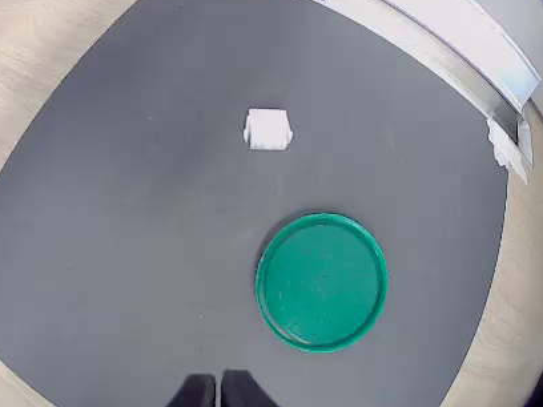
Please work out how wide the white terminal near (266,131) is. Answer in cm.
The white terminal near (266,131): about 3.1cm.
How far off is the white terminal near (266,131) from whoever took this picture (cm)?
The camera is 23.8cm from the white terminal near (266,131).
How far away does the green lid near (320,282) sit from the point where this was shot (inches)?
I'd say 8.5in.
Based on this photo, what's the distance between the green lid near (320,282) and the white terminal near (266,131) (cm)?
Close to 10.0cm.
